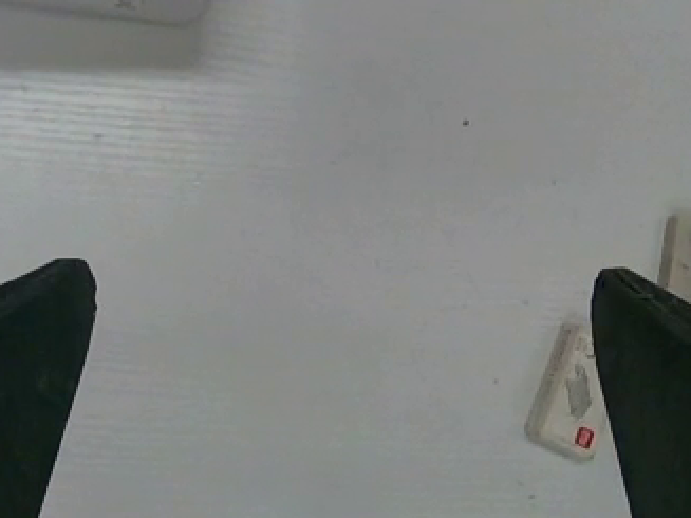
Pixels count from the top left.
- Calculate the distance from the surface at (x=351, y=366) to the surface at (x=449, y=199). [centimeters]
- 8.8 centimeters
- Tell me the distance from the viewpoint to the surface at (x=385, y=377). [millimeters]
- Approximately 372 millimeters.
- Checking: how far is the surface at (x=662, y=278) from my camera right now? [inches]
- The surface at (x=662, y=278) sits about 15.8 inches away.
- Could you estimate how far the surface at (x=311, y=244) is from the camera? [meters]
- Approximately 0.368 meters.
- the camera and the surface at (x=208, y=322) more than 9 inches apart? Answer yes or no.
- Yes
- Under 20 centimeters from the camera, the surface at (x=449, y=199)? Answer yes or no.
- No
